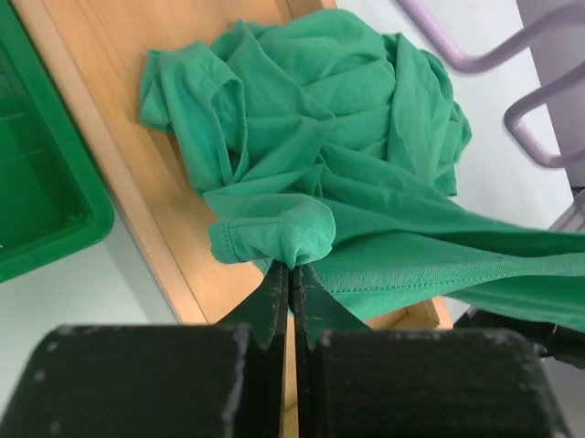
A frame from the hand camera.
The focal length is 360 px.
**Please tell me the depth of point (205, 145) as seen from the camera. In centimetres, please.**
27.0 cm.

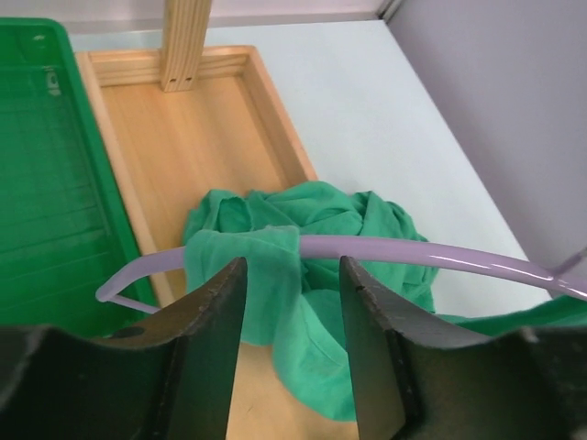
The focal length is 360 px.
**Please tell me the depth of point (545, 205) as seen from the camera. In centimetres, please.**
66.3 cm.

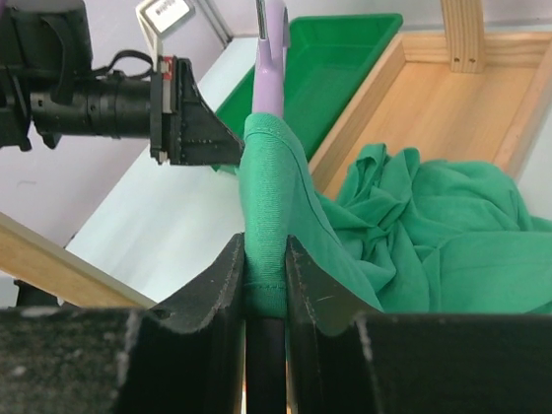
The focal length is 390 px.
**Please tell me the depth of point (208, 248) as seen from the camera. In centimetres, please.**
61.7 cm.

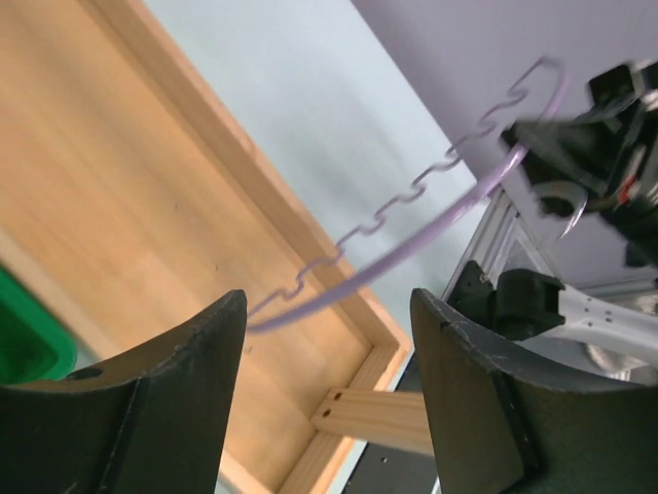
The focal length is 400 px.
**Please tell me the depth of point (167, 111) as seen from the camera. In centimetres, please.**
42.3 cm.

